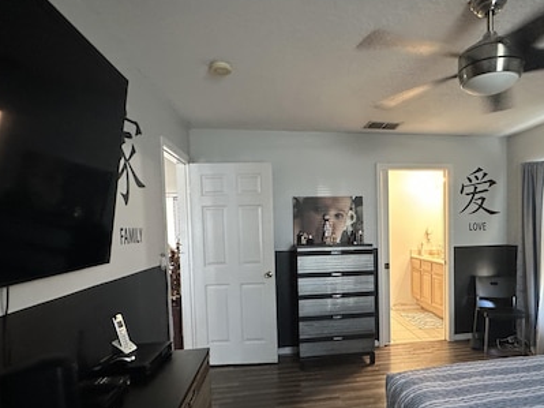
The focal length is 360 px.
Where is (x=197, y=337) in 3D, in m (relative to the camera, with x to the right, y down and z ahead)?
(-0.73, 1.38, 3.76)

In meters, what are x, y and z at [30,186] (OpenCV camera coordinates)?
(-0.69, -0.04, 1.23)

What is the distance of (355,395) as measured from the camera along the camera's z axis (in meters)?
2.86

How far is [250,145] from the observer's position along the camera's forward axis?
415 centimetres

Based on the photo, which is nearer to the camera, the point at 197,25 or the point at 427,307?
the point at 197,25

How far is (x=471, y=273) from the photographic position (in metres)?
4.01

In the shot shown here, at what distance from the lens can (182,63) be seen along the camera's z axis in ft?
8.20

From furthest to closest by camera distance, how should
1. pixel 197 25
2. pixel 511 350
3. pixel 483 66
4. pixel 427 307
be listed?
pixel 427 307
pixel 511 350
pixel 197 25
pixel 483 66

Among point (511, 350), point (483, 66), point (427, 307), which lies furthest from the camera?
point (427, 307)

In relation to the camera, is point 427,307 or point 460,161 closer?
point 460,161

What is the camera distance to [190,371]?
172 cm

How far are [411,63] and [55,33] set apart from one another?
72.8 inches

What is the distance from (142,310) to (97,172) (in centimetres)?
112

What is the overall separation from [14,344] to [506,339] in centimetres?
441

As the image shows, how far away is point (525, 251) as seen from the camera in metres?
3.54

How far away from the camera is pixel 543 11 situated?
5.37 feet

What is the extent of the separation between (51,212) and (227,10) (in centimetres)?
120

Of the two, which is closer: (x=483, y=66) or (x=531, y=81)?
(x=483, y=66)

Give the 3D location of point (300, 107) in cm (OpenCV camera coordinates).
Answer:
(28, -83, 326)

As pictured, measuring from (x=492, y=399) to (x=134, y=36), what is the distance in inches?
101

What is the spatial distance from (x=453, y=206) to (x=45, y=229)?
4022mm

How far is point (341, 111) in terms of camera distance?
3.31m

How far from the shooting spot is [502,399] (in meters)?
1.39
